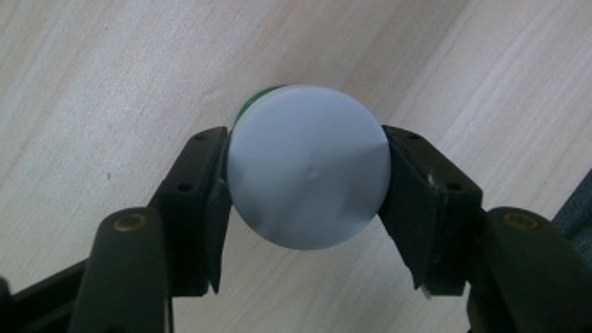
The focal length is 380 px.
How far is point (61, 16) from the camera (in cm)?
13.1
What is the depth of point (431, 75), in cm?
14.8
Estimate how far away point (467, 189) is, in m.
0.07
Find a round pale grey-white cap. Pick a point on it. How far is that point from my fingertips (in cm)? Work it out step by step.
Where the fingertips would meet: pixel (299, 157), depth ≈ 11.4 cm
Round pale grey-white cap: pixel (309, 150), depth ≈ 8.9 cm
Ahead = object depth - fingertip depth = 8.9 - 11.4 = -2.5 cm
Right of the fingertips ≈ 0.0 cm
Down from the fingertips ≈ -0.3 cm
Distance = √(ahead² + right² + down²) = √((-2.5)² + 0.0² + (-0.3)²) = 2.5 cm
